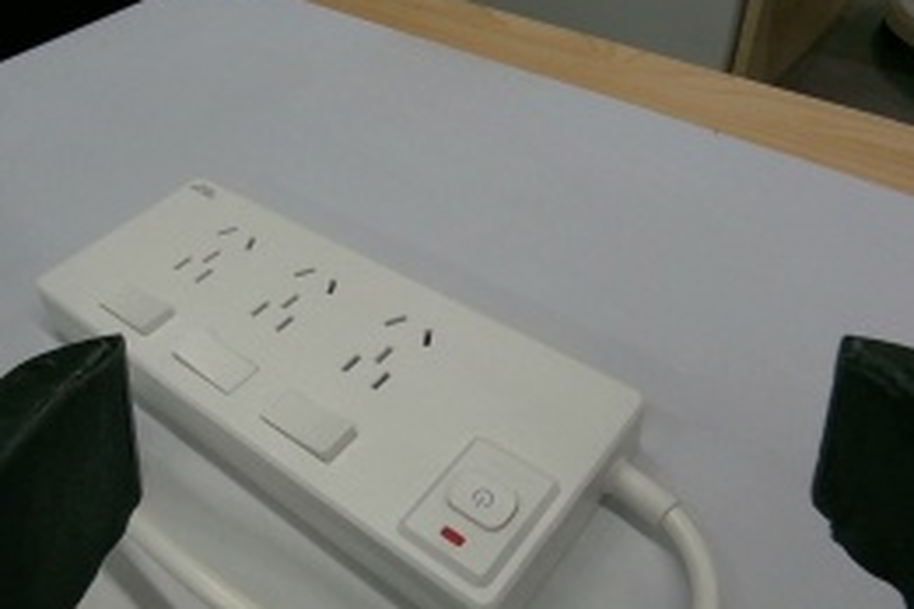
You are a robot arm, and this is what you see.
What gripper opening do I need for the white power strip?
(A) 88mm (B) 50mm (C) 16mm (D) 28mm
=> A
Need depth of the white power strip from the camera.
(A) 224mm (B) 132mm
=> A
